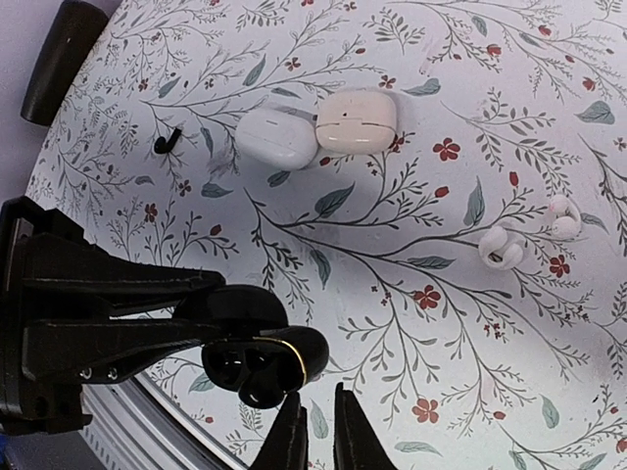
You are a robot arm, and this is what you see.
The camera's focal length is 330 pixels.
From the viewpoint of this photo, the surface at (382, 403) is 19 centimetres away.
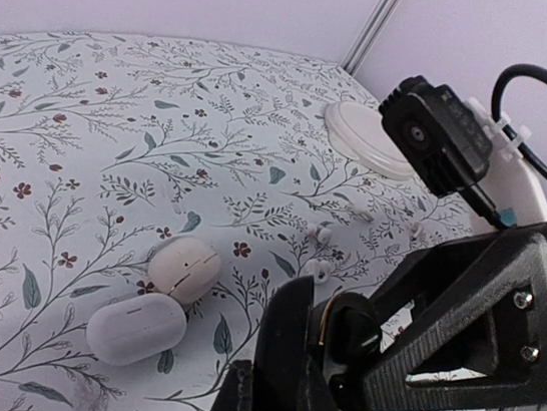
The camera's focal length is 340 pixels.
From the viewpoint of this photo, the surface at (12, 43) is 34 centimetres away.
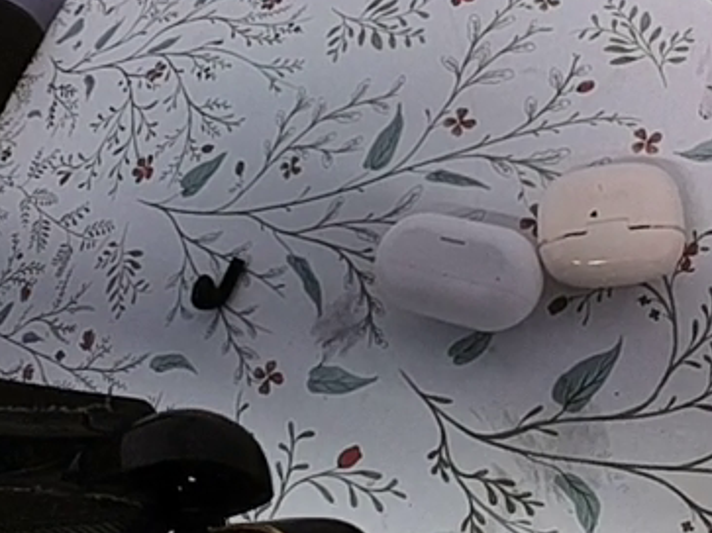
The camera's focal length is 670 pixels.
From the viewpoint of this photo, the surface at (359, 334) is 28 centimetres away.
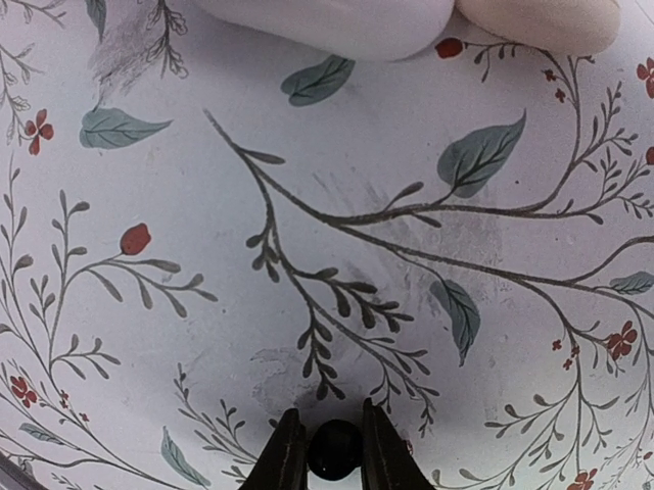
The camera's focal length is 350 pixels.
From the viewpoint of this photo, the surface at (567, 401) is 9 centimetres away.
